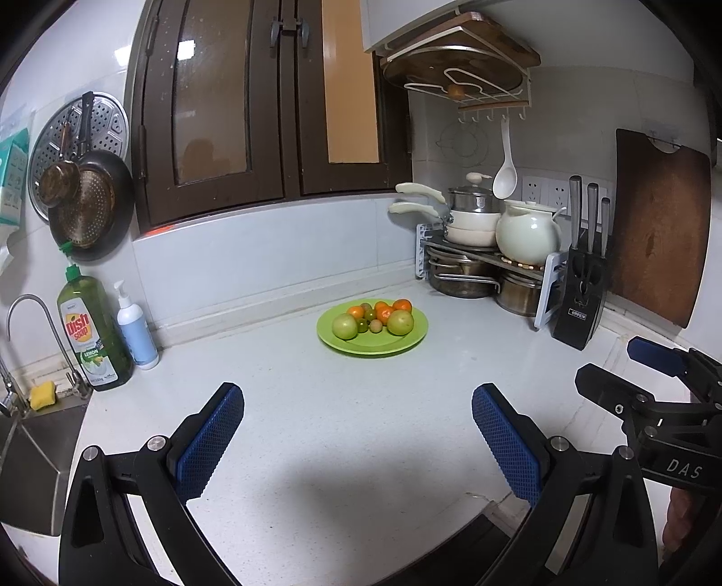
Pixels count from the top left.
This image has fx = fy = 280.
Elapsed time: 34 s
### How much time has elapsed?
34 seconds

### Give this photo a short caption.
Kitchen counter seen past gripper jaws

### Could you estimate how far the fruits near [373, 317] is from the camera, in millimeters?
577 mm from the camera.

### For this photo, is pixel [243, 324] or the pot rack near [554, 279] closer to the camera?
The pot rack near [554, 279] sits closer.

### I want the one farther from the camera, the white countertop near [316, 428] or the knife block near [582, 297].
The knife block is the farther one.

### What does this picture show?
It shows a kitchen counter with a plate of fruit, pots on a rack, a knife block and a sink, with black and blue gripper jaws in the foreground.

